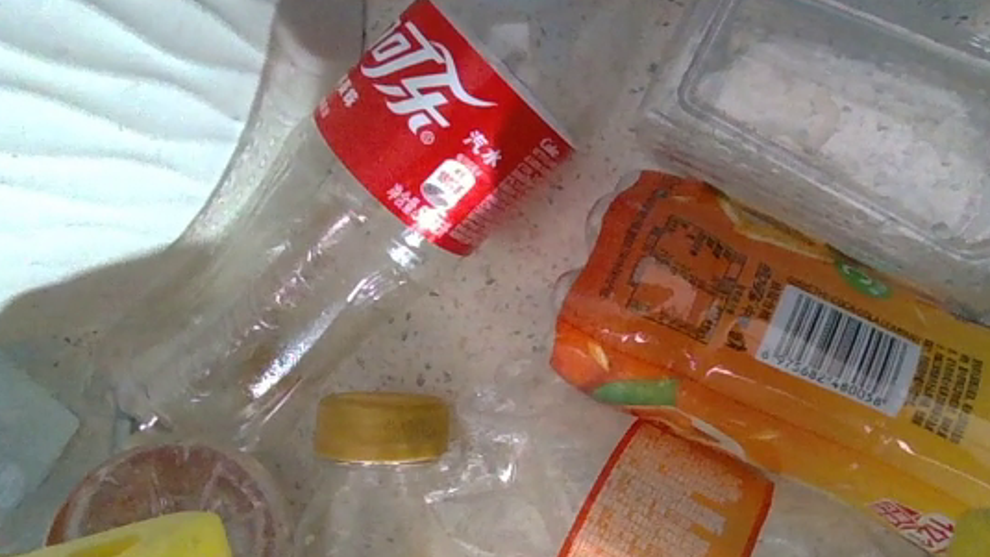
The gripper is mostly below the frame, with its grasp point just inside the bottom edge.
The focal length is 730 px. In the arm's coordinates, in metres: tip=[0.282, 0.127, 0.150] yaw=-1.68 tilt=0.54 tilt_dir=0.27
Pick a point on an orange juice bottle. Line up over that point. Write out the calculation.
Orange juice bottle: at (850, 365)
Going straight down, the gripper lands at: (664, 428)
Error right in the picture ≈ 0.043 m
Error up in the picture ≈ 0.018 m
Picture right, in the arm's axes = (cos(yaw), sin(yaw)) = (cos(-1.68), sin(-1.68)) = (-0.109, -0.994)
Picture up, in the arm's axes = (-sin(yaw), cos(yaw)) = (0.994, -0.109)
Move = error right * picture right + error up * picture up = 0.043 * (-0.109, -0.994) + 0.018 * (0.994, -0.109) = (0.013, -0.045) m
Target = tip + move = (0.282, 0.127) + (0.013, -0.045) = (0.295, 0.082) m
Length of the move = sqrt(0.013^2 + (-0.045)^2) = 0.047 m
Lined up to begin with (within 0.02 m)? 0.047 >= 0.02, so no
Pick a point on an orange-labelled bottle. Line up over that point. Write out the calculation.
Orange-labelled bottle: at (667, 541)
Going straight down, the gripper lands at: (664, 428)
Error right in the picture ≈ 0.001 m
Error up in the picture ≈ -0.026 m
Picture right, in the arm's axes = (cos(yaw), sin(yaw)) = (cos(-1.68), sin(-1.68)) = (-0.109, -0.994)
Picture up, in the arm's axes = (-sin(yaw), cos(yaw)) = (0.994, -0.109)
Move = error right * picture right + error up * picture up = 0.001 * (-0.109, -0.994) + (-0.026) * (0.994, -0.109) = (-0.026, 0.002) m
Target = tip + move = (0.282, 0.127) + (-0.026, 0.002) = (0.256, 0.129) m
Length of the move = sqrt((-0.026)^2 + 0.002^2) = 0.026 m
Lined up to begin with (within 0.02 m)? 0.026 >= 0.02, so no
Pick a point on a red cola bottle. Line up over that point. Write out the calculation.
Red cola bottle: at (443, 106)
Going straight down, the gripper lands at: (664, 428)
Error right in the picture ≈ -0.052 m
Error up in the picture ≈ 0.083 m
Picture right, in the arm's axes = (cos(yaw), sin(yaw)) = (cos(-1.68), sin(-1.68)) = (-0.109, -0.994)
Picture up, in the arm's axes = (-sin(yaw), cos(yaw)) = (0.994, -0.109)
Move = error right * picture right + error up * picture up = -0.052 * (-0.109, -0.994) + 0.083 * (0.994, -0.109) = (0.088, 0.043) m
Target = tip + move = (0.282, 0.127) + (0.088, 0.043) = (0.370, 0.170) m
Length of the move = sqrt(0.088^2 + 0.043^2) = 0.098 m
Lined up to begin with (within 0.02 m)? 0.098 >= 0.02, so no
